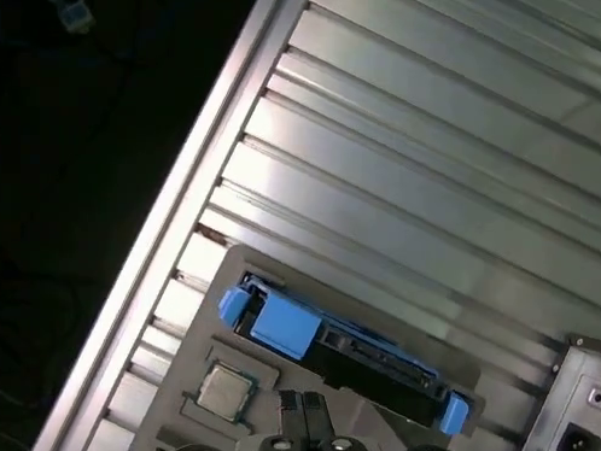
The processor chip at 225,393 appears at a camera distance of 34.7 cm.
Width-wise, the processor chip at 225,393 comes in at 3.5 cm.
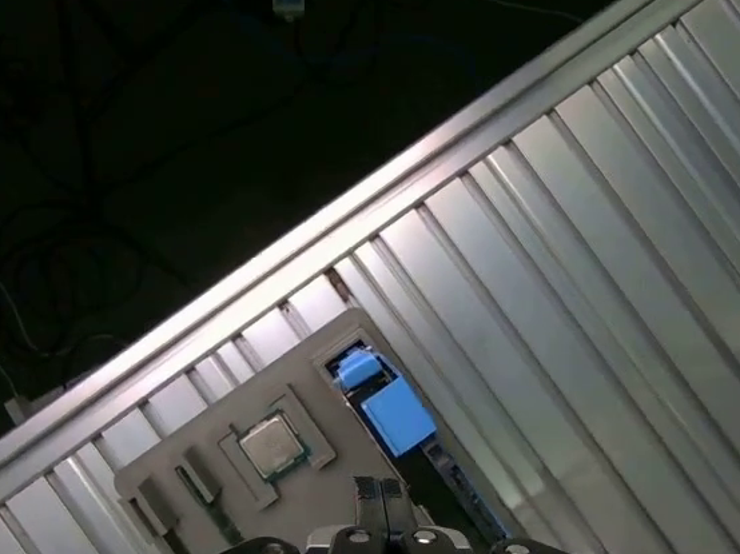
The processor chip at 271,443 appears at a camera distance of 34.7 cm.
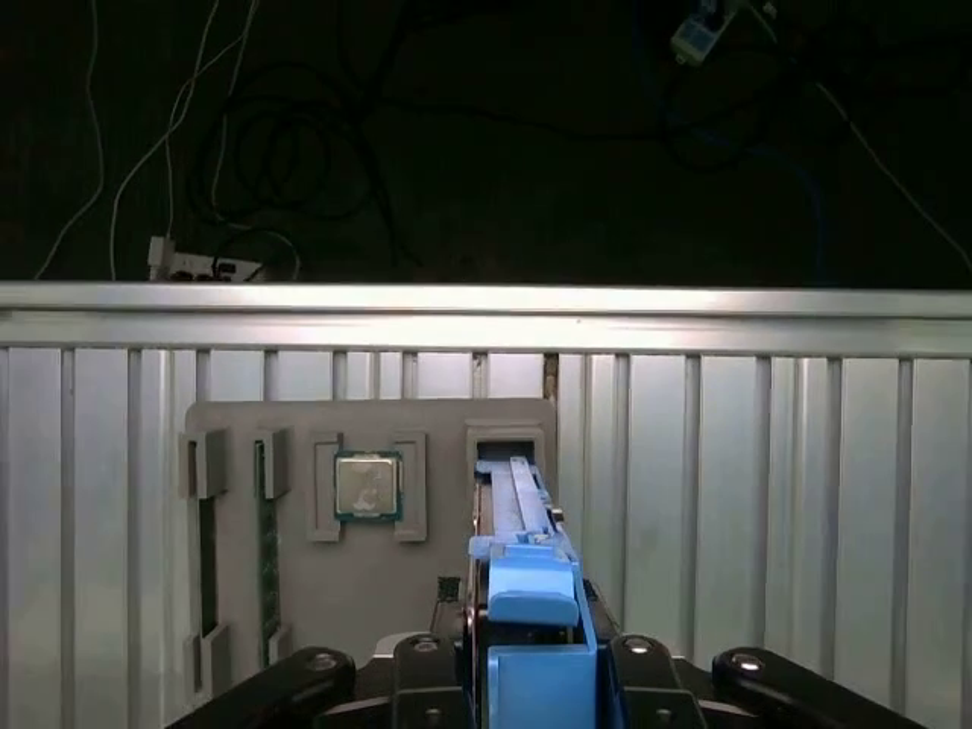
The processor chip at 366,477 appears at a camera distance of 32.1 cm.
